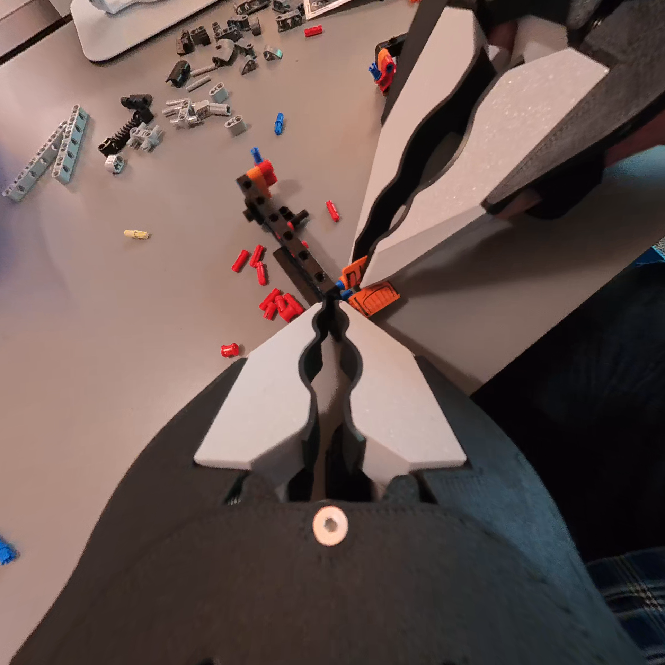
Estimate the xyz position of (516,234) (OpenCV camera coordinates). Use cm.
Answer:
(10.4, -5.6, 15.8)

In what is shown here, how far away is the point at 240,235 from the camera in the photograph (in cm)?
19.1

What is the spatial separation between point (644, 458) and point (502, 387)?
0.313 ft

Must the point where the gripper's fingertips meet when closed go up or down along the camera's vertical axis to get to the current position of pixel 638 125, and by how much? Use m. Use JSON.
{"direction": "up", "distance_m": 0.039}

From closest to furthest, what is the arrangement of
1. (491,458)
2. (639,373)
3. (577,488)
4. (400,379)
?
(491,458)
(400,379)
(577,488)
(639,373)

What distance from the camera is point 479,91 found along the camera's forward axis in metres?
0.103

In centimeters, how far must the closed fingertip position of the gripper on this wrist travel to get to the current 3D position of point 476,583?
12.3

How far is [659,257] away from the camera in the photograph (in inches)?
16.98

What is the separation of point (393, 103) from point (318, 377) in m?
0.129

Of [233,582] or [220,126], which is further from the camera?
[220,126]

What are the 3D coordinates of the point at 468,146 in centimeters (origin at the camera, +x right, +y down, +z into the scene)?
(4.8, -6.5, 9.7)

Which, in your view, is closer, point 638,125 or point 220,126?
point 638,125

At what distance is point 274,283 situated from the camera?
17.5 cm

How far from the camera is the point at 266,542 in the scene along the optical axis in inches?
1.85

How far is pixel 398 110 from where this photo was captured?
11.5 cm

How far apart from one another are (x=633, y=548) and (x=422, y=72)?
0.844 ft

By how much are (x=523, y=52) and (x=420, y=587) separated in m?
0.160

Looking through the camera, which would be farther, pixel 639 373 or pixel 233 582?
pixel 639 373

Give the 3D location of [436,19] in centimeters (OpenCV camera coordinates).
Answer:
(3.8, -11.5, 10.3)

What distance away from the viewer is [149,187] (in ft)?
0.721

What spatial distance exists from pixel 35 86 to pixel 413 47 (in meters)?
0.423

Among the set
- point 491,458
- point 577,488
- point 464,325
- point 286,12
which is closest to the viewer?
point 491,458

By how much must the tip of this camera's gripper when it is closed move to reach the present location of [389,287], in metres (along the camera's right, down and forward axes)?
(0.030, -0.008, -0.003)

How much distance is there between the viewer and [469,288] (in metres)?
0.153

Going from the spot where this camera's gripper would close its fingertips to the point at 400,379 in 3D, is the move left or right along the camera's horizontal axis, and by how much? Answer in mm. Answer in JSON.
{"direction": "right", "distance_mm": 21}

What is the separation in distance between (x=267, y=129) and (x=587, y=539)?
13.76 inches

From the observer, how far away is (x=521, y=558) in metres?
0.045
